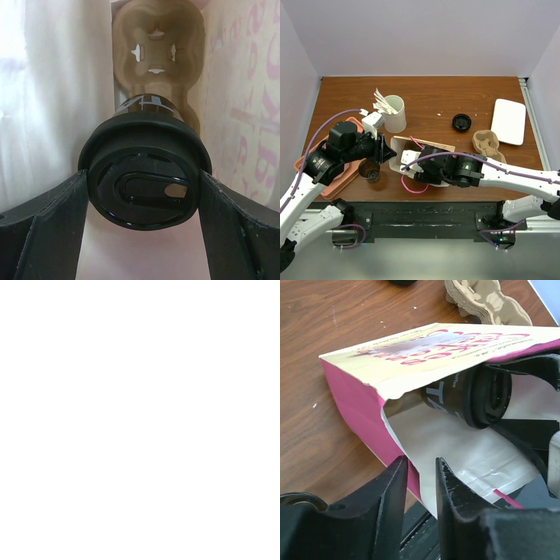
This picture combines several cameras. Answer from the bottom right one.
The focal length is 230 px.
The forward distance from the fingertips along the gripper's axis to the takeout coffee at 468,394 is 103 mm.
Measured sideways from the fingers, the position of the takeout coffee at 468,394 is 46 mm to the right.
